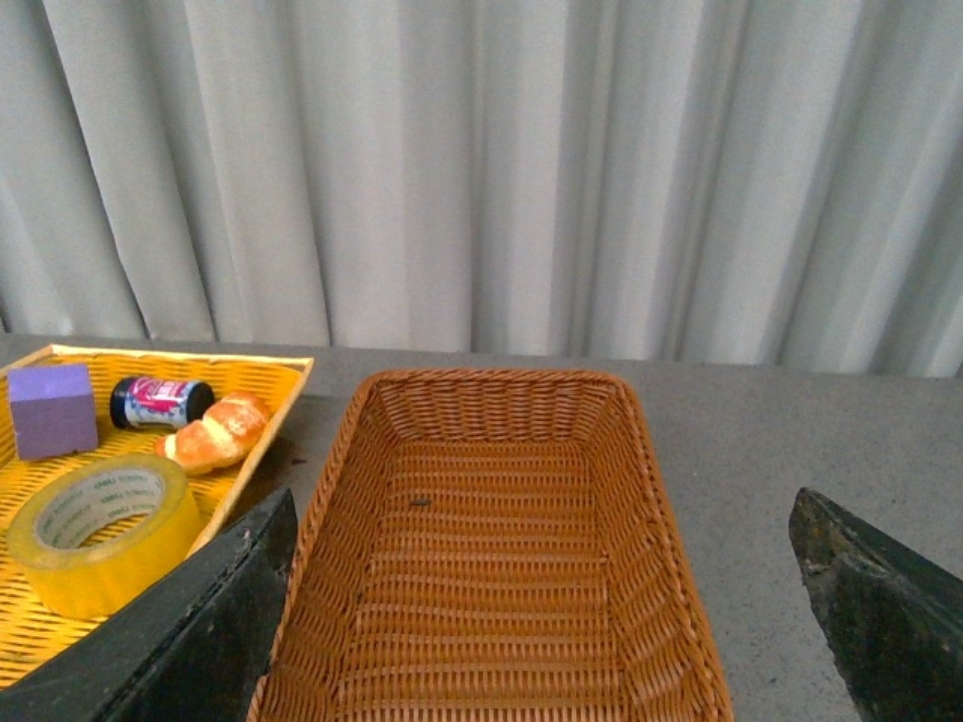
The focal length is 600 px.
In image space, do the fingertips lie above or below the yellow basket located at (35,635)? above
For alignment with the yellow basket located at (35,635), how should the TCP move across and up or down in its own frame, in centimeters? left: 29.7 centimeters / down: 27.2 centimeters
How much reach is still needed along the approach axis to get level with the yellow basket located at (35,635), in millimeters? roughly 169 millimeters
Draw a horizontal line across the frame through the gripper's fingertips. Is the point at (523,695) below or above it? below
